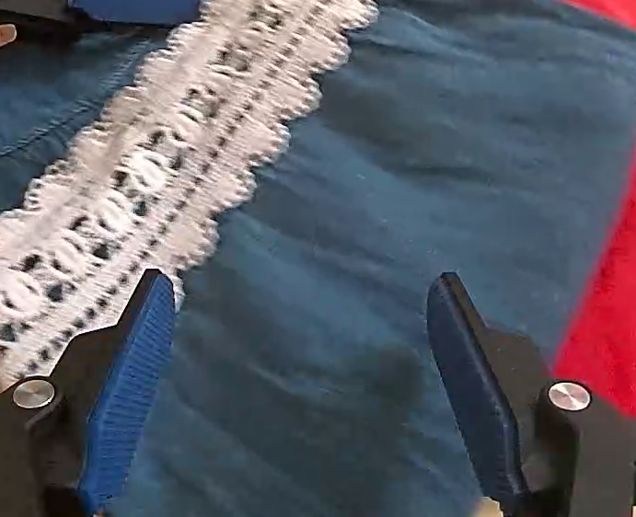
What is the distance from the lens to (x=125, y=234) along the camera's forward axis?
16.6 cm

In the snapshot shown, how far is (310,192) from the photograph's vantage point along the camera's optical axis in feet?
0.550

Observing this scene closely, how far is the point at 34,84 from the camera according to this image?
213 millimetres

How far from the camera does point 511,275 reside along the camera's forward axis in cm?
14.9

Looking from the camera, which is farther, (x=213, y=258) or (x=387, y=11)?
(x=387, y=11)

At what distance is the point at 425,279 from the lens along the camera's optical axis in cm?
15.3

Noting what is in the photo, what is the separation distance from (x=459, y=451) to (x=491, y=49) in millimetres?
133

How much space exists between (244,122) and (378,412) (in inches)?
3.91

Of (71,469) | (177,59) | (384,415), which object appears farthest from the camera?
(177,59)

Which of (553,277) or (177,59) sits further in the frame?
(177,59)

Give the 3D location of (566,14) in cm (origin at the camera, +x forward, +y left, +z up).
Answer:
(18.1, -9.4, 8.7)

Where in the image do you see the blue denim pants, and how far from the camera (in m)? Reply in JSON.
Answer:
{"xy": [426, 130], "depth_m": 0.172}

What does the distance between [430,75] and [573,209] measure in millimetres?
67

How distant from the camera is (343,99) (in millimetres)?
180

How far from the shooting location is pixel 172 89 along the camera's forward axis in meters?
0.182

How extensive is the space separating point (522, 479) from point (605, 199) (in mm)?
114

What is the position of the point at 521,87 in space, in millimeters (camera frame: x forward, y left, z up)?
(173, -68, 54)

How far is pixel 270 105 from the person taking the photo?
7.07 inches
